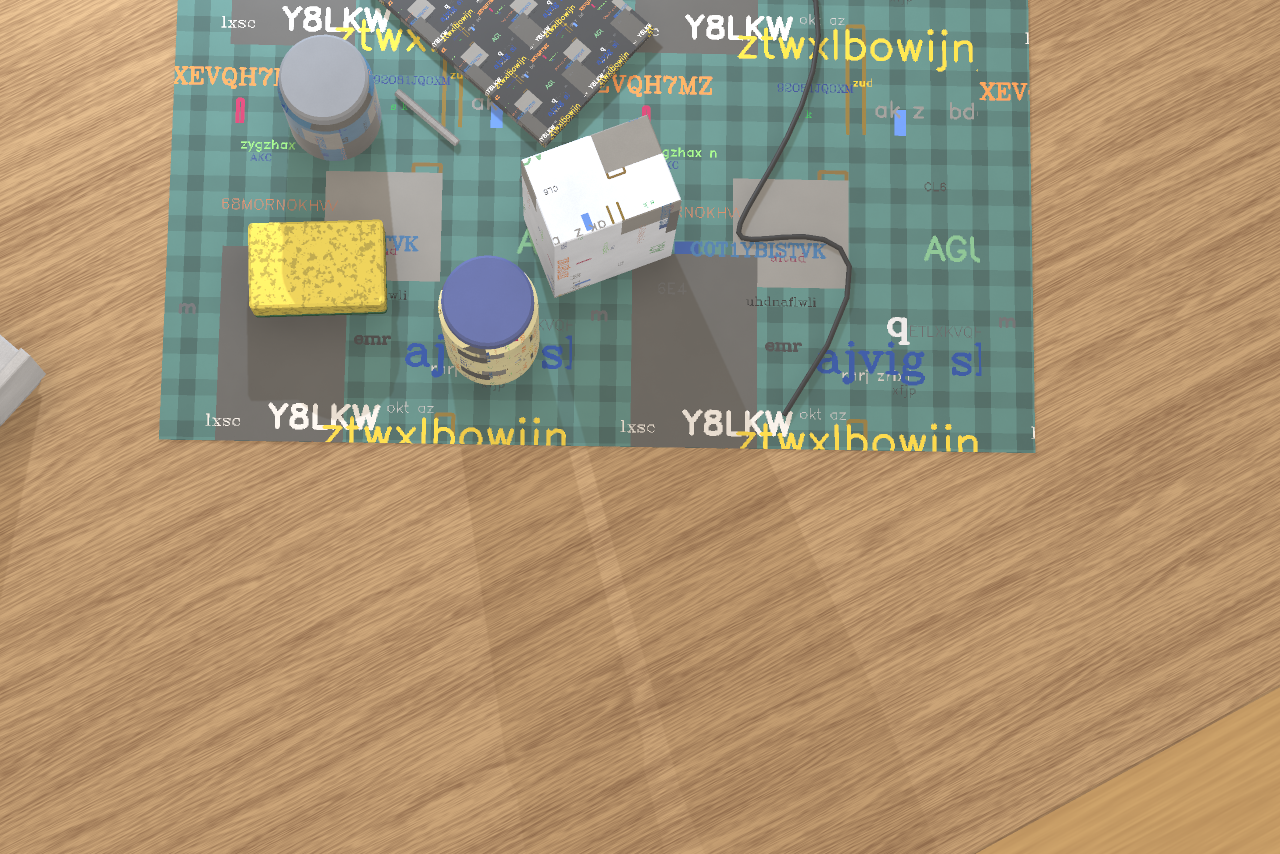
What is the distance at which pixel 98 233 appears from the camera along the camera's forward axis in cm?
186.6

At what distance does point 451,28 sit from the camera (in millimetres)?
1890

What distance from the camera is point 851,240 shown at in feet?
6.178

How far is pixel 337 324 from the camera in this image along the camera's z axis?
186.0cm

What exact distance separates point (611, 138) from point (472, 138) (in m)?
0.197

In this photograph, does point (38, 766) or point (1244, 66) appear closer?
point (38, 766)

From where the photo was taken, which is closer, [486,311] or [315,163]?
[486,311]

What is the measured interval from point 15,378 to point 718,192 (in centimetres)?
54.3

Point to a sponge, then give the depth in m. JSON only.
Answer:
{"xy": [317, 268], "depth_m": 1.831}

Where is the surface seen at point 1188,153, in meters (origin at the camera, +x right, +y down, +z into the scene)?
(0.417, -0.208, 1.904)

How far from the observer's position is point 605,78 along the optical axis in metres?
1.888

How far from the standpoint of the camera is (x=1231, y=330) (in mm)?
1882

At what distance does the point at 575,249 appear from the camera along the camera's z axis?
1.740 meters

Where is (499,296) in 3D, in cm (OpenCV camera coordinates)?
(-9.7, -9.0, 172.5)

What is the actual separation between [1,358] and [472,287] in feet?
1.221

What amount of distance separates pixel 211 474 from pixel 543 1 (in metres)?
0.434

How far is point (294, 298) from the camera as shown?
1827mm
